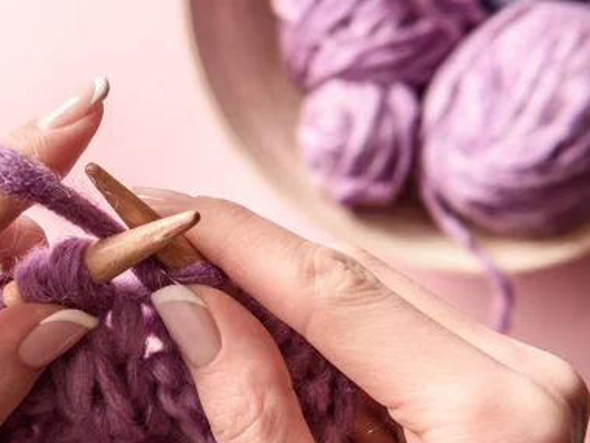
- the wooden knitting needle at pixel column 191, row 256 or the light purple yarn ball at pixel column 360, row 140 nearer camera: wooden knitting needle
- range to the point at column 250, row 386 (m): 0.22
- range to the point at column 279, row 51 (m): 0.38
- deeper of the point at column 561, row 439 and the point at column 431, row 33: point at column 431, row 33
